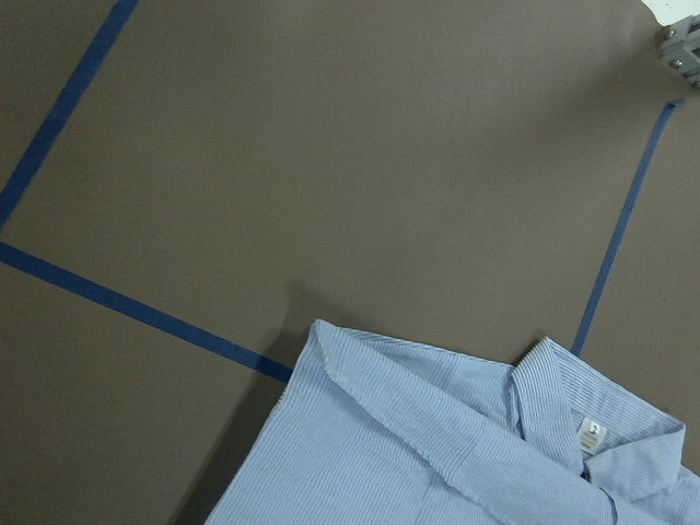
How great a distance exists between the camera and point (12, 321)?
0.902 ft

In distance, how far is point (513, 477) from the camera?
352 mm

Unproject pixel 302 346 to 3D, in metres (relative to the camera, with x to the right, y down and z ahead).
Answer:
(-0.031, 0.052, 0.329)

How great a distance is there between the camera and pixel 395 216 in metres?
0.354

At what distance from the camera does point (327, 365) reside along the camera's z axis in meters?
0.311

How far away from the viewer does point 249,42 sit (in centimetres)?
32.0

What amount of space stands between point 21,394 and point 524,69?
15.78 inches

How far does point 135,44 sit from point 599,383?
1.339 ft

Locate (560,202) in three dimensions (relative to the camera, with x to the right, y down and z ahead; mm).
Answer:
(166, -50, 402)

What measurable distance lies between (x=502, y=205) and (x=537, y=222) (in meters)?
0.034

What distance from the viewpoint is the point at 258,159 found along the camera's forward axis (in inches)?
12.65

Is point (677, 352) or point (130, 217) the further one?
point (677, 352)

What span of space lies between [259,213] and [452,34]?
196mm

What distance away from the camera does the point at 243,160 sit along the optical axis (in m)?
0.318

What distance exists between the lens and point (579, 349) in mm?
408

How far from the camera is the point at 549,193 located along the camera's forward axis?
0.399 m

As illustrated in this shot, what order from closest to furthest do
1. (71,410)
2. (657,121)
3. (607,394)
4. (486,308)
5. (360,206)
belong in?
(71,410) < (360,206) < (486,308) < (607,394) < (657,121)

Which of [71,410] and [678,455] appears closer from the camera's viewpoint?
[71,410]

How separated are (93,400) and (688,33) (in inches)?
20.42

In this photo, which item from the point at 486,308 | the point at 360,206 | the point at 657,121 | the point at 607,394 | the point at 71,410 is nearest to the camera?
the point at 71,410

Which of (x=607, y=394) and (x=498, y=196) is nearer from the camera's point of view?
(x=498, y=196)

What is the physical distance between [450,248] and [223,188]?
6.44 inches

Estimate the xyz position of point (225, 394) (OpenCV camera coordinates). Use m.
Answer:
(-0.077, 0.079, 0.313)
